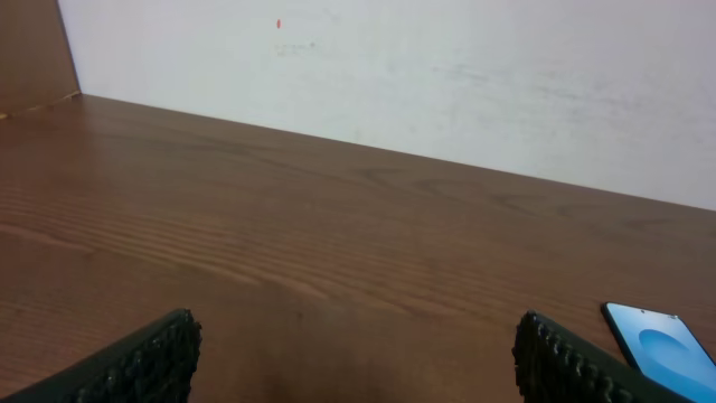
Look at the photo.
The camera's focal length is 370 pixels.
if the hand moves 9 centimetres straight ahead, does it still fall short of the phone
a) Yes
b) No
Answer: a)
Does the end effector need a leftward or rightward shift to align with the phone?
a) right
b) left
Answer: a)
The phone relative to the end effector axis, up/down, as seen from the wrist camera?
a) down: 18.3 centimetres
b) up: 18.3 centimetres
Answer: a)
